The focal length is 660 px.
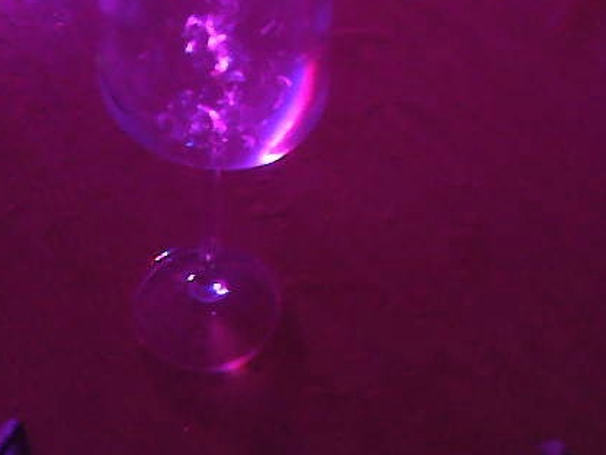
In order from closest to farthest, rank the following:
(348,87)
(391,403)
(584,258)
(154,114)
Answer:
(154,114)
(391,403)
(584,258)
(348,87)

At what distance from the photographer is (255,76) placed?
19.3 cm

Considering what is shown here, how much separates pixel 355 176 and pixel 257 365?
145 millimetres

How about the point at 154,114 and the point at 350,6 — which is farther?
the point at 350,6

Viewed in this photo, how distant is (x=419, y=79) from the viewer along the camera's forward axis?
1.604 ft

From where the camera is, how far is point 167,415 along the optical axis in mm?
302

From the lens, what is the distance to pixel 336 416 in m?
0.310

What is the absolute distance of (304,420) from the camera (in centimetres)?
30.7

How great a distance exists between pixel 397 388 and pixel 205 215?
5.64 inches

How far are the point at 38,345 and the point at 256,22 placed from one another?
206 millimetres

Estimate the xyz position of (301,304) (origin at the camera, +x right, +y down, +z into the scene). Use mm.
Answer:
(-1, 40, 347)

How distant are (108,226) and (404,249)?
0.165m

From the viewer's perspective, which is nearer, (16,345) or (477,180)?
(16,345)

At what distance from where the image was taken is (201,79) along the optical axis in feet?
0.625

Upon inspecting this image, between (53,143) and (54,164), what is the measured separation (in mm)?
18

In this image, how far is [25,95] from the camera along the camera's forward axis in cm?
42.5

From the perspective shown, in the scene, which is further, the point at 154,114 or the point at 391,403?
the point at 391,403

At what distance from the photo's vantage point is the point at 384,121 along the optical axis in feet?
1.482

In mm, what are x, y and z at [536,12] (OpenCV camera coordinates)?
(211, -194, 576)

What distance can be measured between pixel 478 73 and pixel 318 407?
309 millimetres

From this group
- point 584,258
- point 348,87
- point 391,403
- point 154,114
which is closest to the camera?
point 154,114

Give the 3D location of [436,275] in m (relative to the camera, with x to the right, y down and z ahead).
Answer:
(0.075, 0.027, 0.369)

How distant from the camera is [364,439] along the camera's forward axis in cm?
30.4
